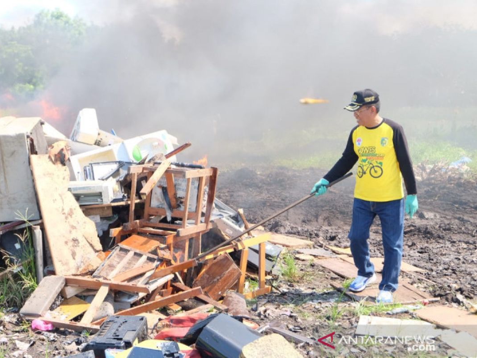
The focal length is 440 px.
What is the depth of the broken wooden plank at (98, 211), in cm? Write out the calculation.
Edges: (82, 210), (112, 210)
Real size ≈ 34.7 cm
Size in pixels = 112 − 82 = 30 px
Distance = focal length × real size ÷ size in pixels = 440 × 34.7 ÷ 30 = 508.9 cm
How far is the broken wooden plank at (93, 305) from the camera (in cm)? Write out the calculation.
Edges: (107, 285), (83, 324)
Real size ≈ 40.7 cm
Size in pixels = √((107 − 83)² + (324 − 285)²) = 46 px
Distance = focal length × real size ÷ size in pixels = 440 × 40.7 ÷ 46 = 389.3 cm
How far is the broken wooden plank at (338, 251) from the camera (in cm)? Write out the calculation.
Edges: (326, 247), (350, 250)
Real size ≈ 35.7 cm
Size in pixels = √((350 − 326)² + (250 − 247)²) = 24 px
Distance = focal length × real size ÷ size in pixels = 440 × 35.7 ÷ 24 = 654.5 cm
